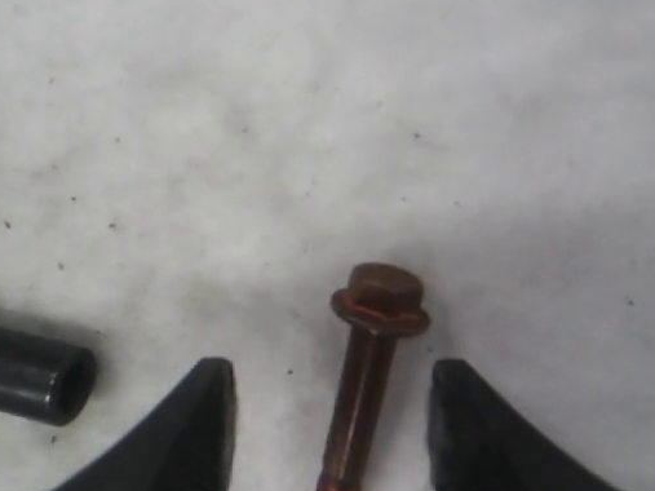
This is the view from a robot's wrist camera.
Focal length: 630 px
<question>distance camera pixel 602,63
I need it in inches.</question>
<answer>Depth: 4.9 in.</answer>
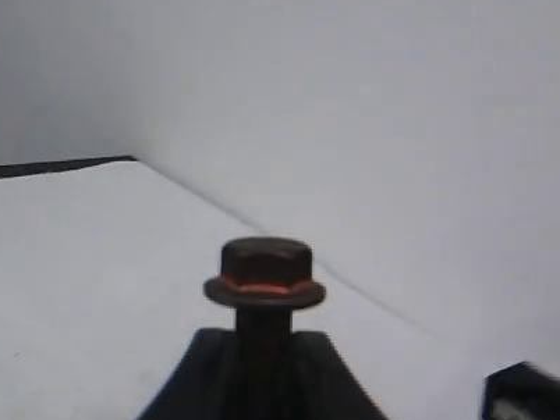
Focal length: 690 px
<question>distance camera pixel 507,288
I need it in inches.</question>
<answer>Depth: 27.7 in.</answer>
